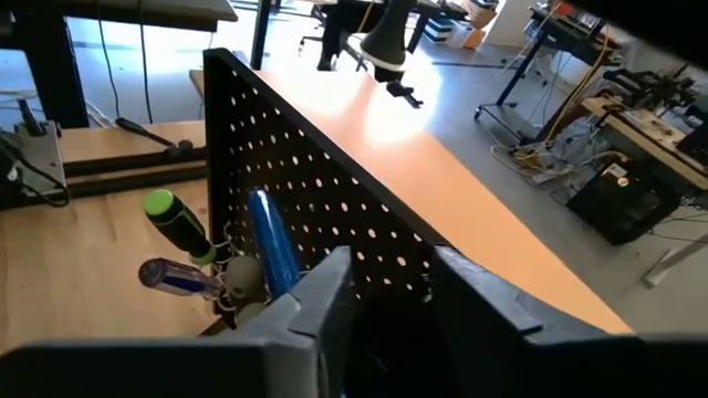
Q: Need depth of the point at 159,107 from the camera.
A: 205.6 centimetres.
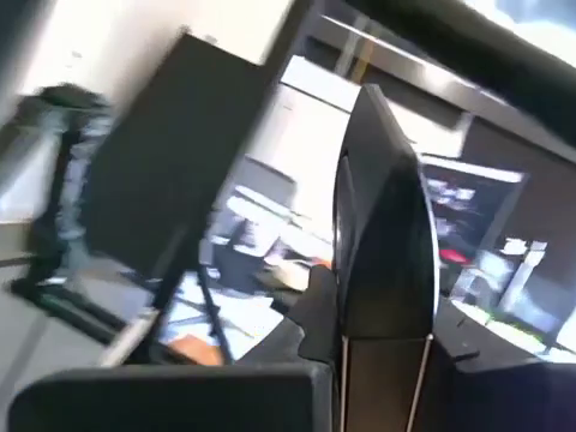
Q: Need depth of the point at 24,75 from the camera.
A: 234.0 centimetres.
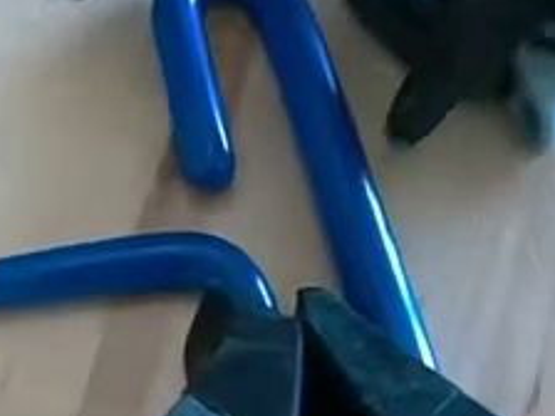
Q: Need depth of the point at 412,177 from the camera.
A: 13.1 centimetres.
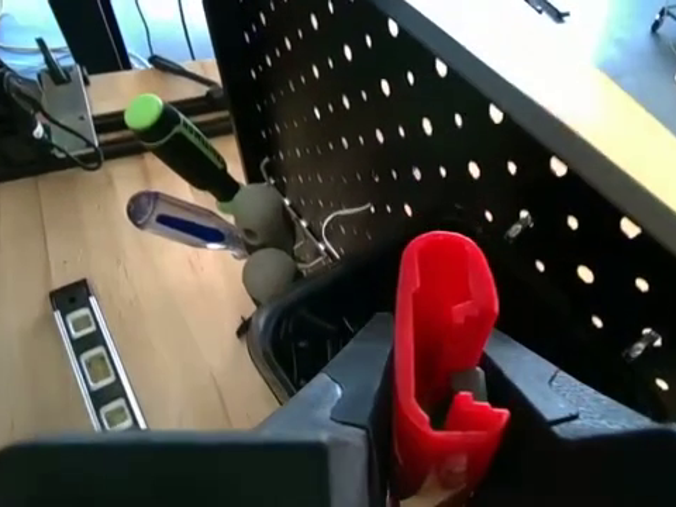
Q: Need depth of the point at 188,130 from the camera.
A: 26.2 centimetres.
